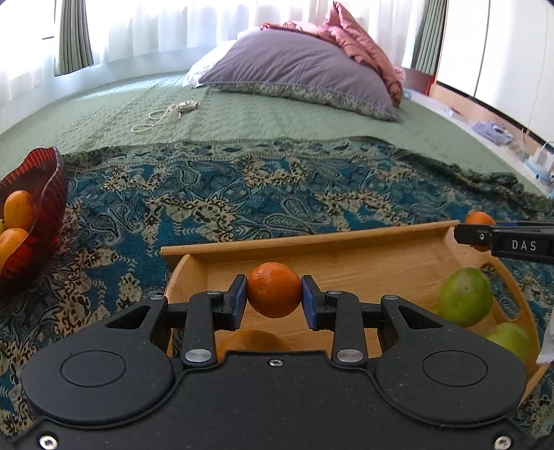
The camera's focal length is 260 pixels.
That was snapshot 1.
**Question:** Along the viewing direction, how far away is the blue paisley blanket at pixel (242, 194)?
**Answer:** 340 mm

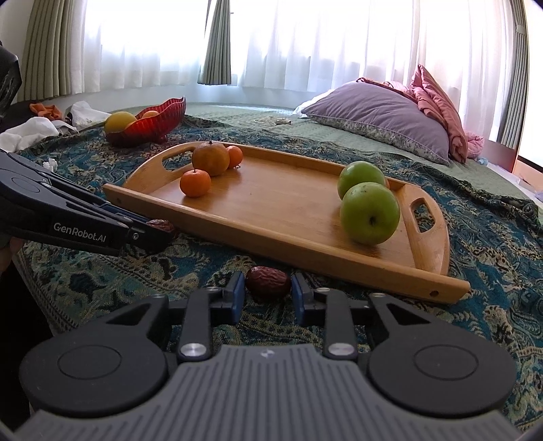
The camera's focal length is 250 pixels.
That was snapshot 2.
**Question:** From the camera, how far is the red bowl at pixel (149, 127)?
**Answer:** 463 mm

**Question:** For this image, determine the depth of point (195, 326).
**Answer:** 69 mm

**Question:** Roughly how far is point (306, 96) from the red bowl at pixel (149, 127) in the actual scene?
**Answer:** 1418 mm

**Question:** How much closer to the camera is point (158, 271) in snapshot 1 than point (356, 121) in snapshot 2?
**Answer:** 705 mm

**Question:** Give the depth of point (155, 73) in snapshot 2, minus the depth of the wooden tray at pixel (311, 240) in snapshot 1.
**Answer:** 995 mm

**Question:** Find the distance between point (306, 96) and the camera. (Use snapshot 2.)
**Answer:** 1614 mm

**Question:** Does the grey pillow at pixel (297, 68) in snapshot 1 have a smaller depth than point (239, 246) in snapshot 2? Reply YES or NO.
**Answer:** NO

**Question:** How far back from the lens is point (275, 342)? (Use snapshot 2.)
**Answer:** 135 mm

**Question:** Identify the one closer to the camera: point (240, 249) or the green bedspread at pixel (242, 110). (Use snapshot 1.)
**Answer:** Point (240, 249)

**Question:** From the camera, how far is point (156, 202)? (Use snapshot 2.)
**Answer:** 221 mm

